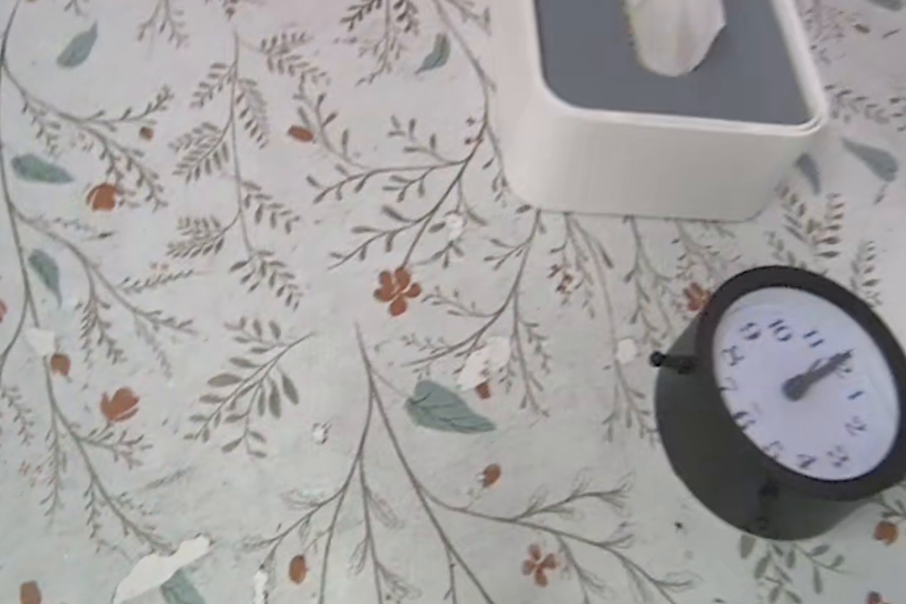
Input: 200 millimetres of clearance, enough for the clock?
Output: Yep
